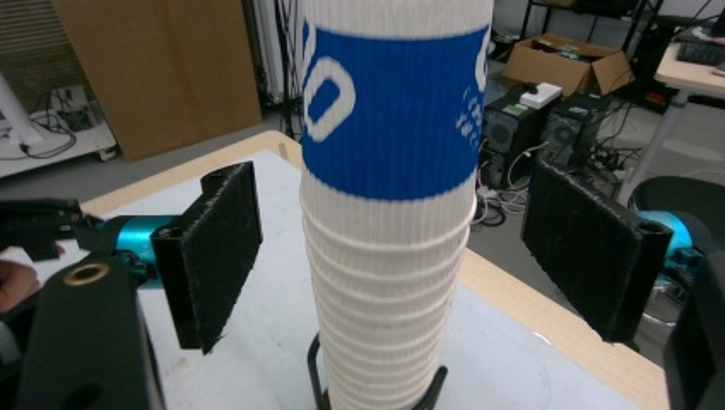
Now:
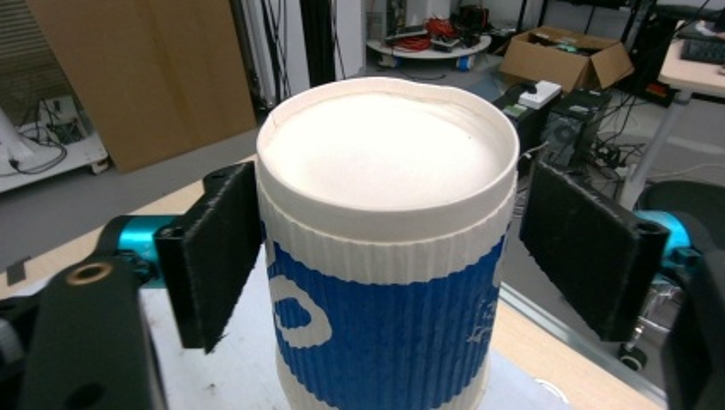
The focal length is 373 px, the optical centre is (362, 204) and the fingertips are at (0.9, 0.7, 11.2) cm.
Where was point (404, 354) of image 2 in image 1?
[417, 123]
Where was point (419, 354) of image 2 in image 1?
[416, 125]
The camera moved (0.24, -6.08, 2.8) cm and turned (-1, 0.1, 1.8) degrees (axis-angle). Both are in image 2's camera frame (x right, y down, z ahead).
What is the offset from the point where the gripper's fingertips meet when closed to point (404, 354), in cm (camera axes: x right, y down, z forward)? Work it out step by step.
In image 1: (417, 123)
Lens distortion: small
With the camera's turn undone = (417, 123) rotated by (1, -0.1, -1.8) degrees = (414, 114)
Parallax in y = 114 − 354 = -240 px
Pixels from centre = 114 − 204 = -90 px
Depth = (focal length × move down − pixels from centre × move ahead) ÷ parallax = (373 × (-6.08) − (-90) × 2.8) ÷ (-240) = (-2267.84 − (-252)) ÷ (-240) = -2015.84 ÷ (-240) = 8.4 cm
Right of the camera = (x − centre x) × depth ÷ focal length = (404 − 362) × 8.4 ÷ 373 = 0.9 cm
Down from the camera = (y − centre y) × depth ÷ focal length = (354 − 204) × 8.4 ÷ 373 = 3.4 cm
Offset = (right, down, depth) − fingertips = (0.9, 3.4, 8.4) − (0.9, 0.7, 11.2) = (0.0, 2.7, -2.8) cm
Between the fingers? maybe
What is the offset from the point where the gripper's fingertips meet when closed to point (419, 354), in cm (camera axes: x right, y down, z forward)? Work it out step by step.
In image 1: (416, 125)
Lens distortion: small
With the camera's turn undone = (416, 125) rotated by (1, -0.1, -1.8) degrees = (413, 117)
Parallax in y = 117 − 354 = -237 px
Pixels from centre = 117 − 204 = -87 px
Depth = (focal length × move down − pixels from centre × move ahead) ÷ parallax = (373 × (-6.08) − (-87) × 2.8) ÷ (-237) = (-2267.84 − (-243.6)) ÷ (-237) = -2024.24 ÷ (-237) = 8.5 cm
Right of the camera = (x − centre x) × depth ÷ focal length = (419 − 362) × 8.5 ÷ 373 = 1.3 cm
Down from the camera = (y − centre y) × depth ÷ focal length = (354 − 204) × 8.5 ÷ 373 = 3.4 cm
Offset = (right, down, depth) − fingertips = (1.3, 3.4, 8.5) − (0.9, 0.7, 11.2) = (0.4, 2.7, -2.7) cm
Between the fingers? no
